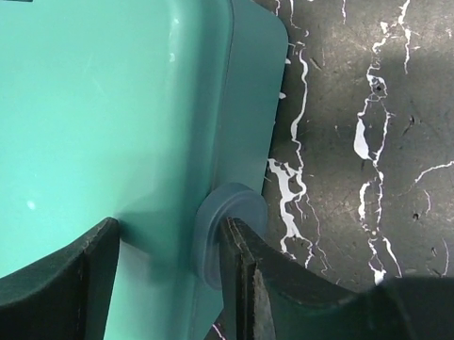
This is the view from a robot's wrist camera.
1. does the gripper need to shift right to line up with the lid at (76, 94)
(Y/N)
N.
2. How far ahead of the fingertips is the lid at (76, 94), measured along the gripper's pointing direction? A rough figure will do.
3 cm.
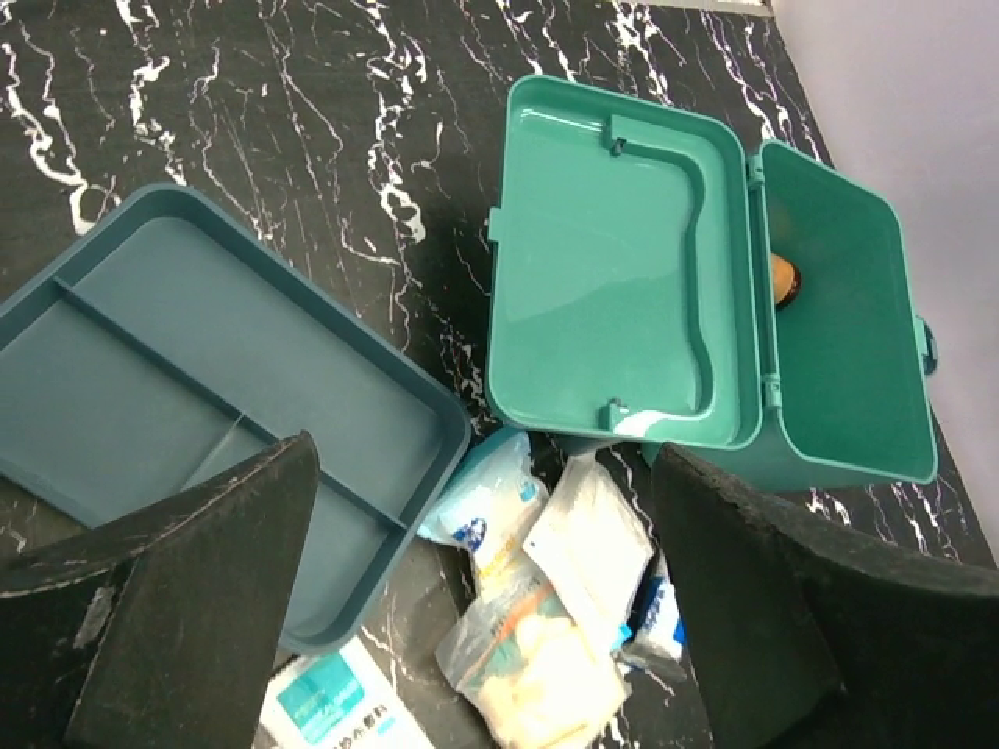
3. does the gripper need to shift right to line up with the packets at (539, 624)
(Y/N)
Y.
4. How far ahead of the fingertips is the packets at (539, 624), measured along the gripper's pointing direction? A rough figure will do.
3 cm.
